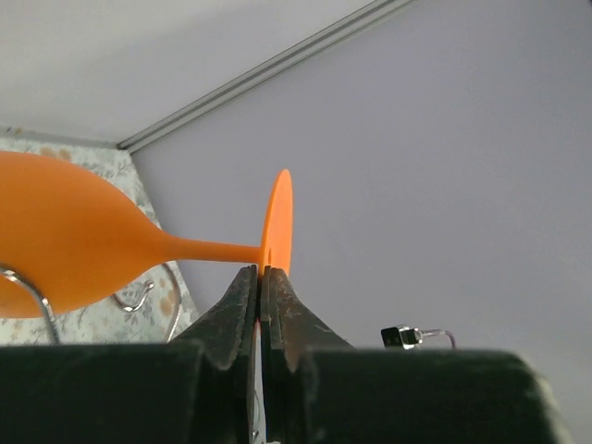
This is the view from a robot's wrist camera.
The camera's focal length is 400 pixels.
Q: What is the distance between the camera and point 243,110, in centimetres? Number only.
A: 86.6
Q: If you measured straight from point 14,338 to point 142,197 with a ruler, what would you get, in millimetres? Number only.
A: 449
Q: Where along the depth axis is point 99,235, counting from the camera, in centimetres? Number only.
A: 14.6
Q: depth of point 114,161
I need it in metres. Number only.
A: 0.812
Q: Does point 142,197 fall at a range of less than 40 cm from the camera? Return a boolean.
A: false
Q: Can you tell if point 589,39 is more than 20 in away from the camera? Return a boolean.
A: true
